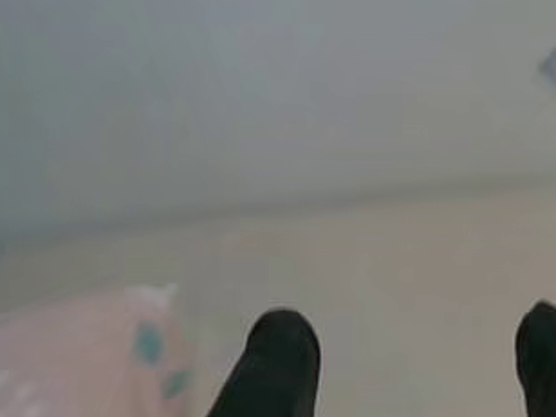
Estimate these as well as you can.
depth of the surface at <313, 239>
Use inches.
I'd say 33.5 in.
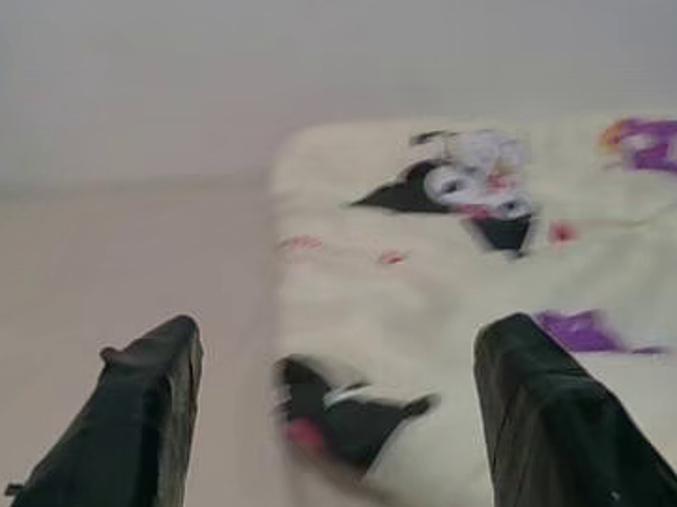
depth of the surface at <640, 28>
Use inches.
I'd say 37.6 in.
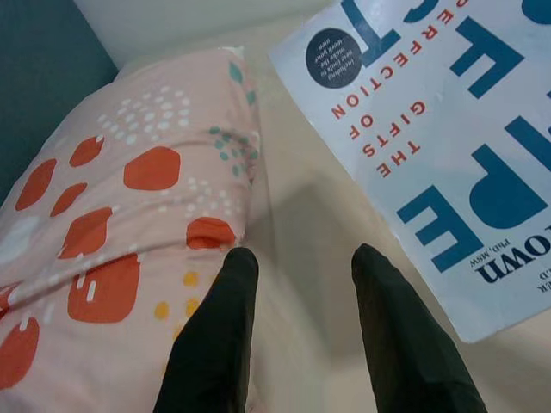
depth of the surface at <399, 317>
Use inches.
I'd say 2.8 in.
